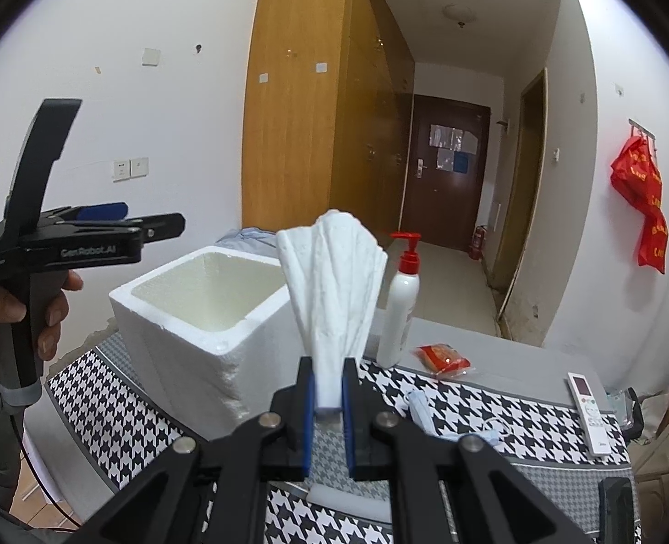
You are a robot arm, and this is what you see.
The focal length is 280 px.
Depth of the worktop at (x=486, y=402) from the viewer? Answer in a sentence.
I'd estimate 33.5 cm.
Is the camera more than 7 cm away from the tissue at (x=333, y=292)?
yes
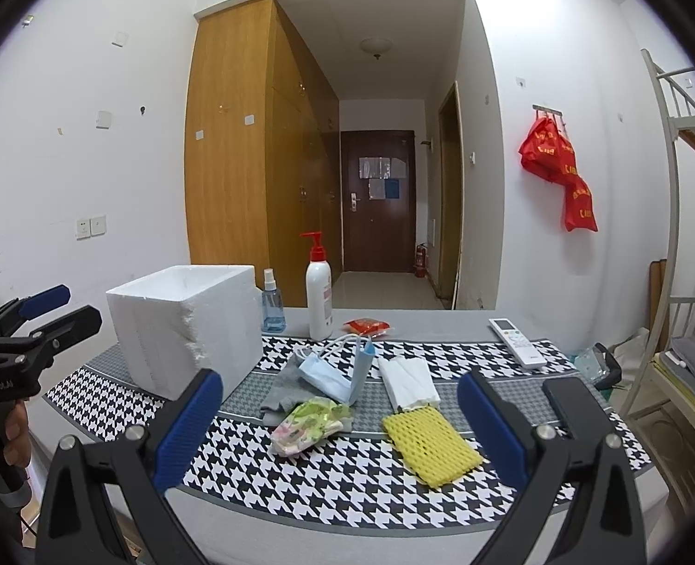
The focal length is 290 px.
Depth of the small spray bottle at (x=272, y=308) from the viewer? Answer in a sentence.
I'd estimate 56.0 cm.
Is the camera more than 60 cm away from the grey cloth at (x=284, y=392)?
no
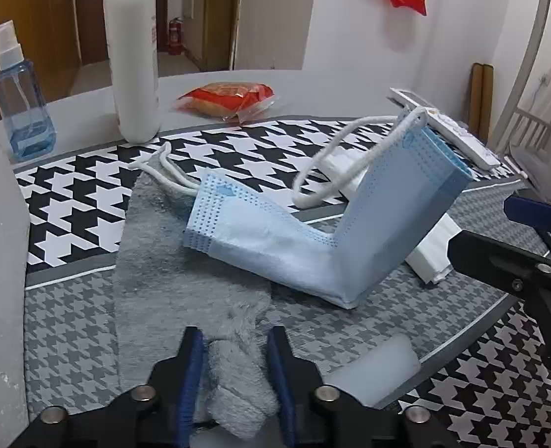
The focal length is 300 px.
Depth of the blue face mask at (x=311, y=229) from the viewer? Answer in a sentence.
I'd estimate 15.9 cm.
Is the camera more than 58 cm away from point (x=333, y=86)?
no
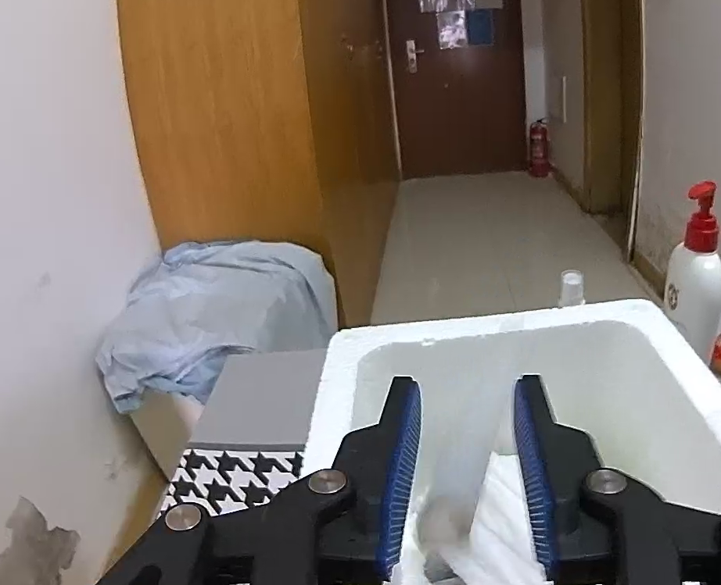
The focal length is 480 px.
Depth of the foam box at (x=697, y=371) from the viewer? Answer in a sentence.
I'd estimate 17.6 cm.
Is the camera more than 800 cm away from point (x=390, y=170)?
no
